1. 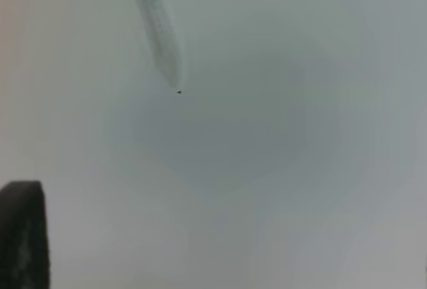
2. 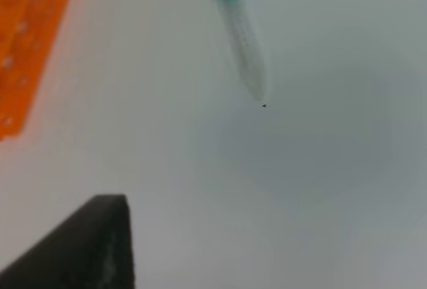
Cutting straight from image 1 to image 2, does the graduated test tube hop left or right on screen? right
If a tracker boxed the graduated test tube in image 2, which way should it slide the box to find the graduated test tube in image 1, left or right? left
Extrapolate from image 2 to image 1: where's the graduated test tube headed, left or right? left
